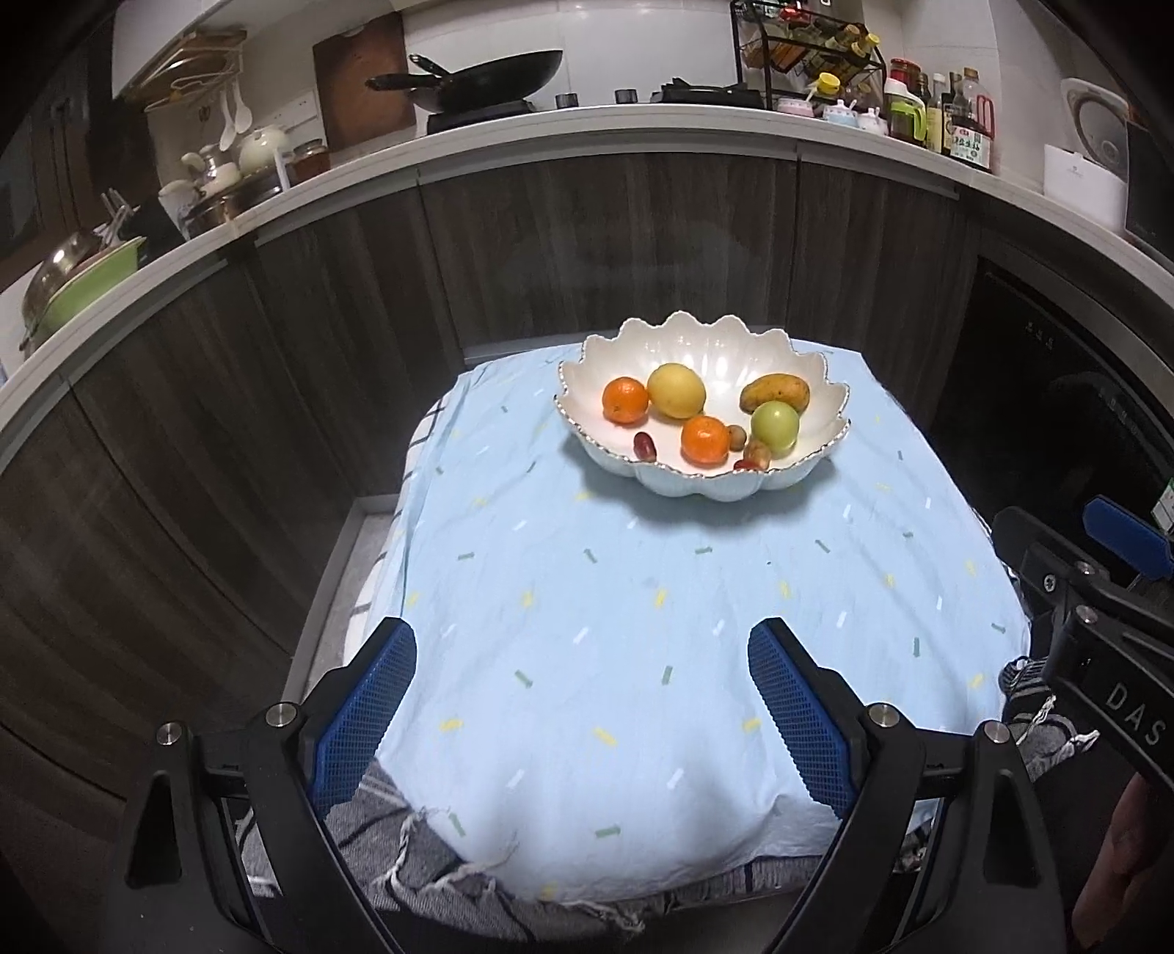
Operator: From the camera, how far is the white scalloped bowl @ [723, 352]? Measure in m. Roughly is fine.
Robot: 0.49m.
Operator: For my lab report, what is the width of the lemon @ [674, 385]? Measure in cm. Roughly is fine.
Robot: 6cm.
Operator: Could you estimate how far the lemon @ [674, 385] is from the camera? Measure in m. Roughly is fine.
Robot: 0.43m.
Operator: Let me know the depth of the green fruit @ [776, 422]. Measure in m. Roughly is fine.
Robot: 0.38m.
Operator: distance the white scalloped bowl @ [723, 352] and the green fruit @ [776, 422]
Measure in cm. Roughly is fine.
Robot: 15cm.
